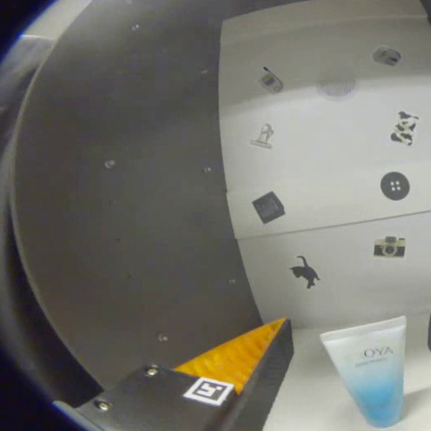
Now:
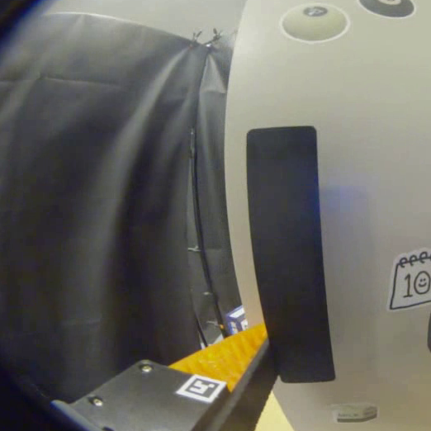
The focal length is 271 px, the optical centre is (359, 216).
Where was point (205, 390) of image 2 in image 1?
on the gripper
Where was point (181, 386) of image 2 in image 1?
on the gripper
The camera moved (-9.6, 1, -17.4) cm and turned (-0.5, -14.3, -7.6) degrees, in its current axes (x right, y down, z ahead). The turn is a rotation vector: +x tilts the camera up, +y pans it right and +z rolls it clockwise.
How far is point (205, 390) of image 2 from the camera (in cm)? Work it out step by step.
Match in image 1: it moves with the camera, so can't triangulate
Depth by eye ~ 6.1 cm
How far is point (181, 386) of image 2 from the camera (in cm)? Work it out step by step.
Match in image 1: it moves with the camera, so can't triangulate
Depth by eye ~ 6.0 cm
